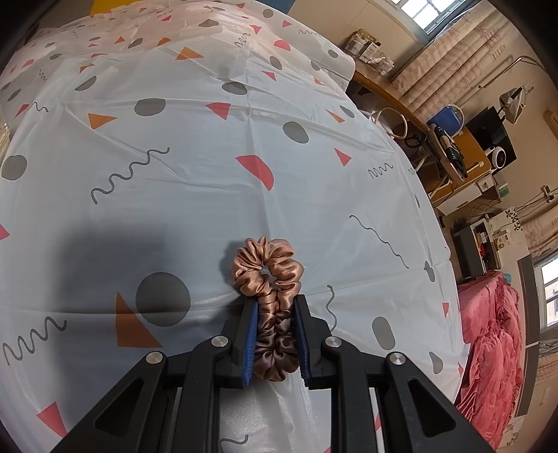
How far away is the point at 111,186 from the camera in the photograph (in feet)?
0.361

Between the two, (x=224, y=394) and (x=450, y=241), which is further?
(x=450, y=241)

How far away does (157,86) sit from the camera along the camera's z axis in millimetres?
154

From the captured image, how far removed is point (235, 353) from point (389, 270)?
174 millimetres

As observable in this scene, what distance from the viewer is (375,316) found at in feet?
0.523

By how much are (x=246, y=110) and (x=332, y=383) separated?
0.232 m

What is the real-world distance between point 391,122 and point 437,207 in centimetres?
126.8

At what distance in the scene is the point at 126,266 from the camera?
0.328ft

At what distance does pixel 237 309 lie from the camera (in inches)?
4.70

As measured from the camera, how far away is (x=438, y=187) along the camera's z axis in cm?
130.8

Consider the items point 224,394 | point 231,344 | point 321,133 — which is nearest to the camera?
point 231,344

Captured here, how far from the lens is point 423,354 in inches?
6.70

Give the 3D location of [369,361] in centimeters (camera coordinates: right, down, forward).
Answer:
(3.6, 4.5, 6.6)

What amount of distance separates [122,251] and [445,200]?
2.072m

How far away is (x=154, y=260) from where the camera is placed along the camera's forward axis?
0.358ft

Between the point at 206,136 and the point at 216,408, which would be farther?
the point at 206,136

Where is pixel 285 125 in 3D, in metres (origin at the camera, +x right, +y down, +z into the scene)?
(0.012, -0.127, 0.206)

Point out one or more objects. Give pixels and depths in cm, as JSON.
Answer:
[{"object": "bronze satin scrunchie", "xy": [269, 275], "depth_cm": 12.0}, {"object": "patterned tablecloth", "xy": [209, 174], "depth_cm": 14.5}]
